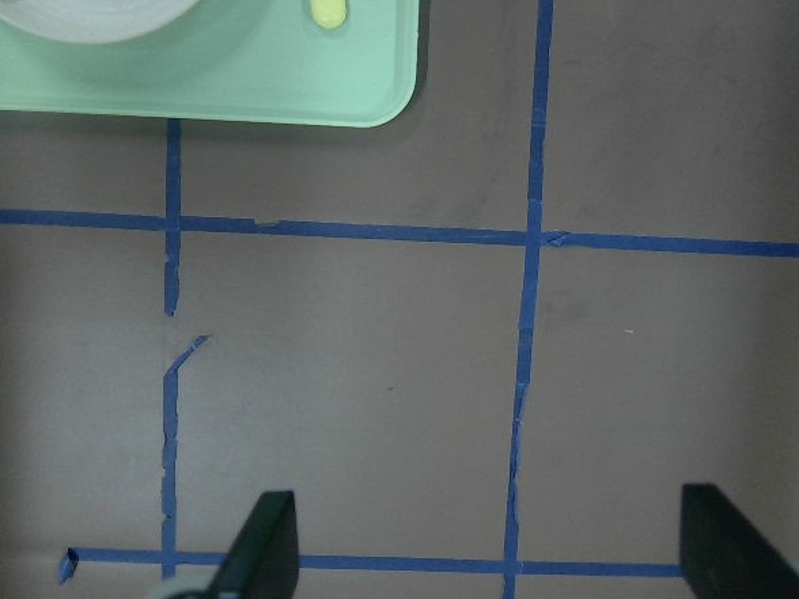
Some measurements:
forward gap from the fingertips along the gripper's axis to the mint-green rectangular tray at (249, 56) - 26.5 centimeters
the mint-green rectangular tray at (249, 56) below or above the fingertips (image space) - Above
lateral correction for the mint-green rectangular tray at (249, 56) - Left
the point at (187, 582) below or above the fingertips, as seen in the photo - Below
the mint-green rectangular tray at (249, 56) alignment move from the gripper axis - 13.6 centimeters left, 17.3 centimeters up
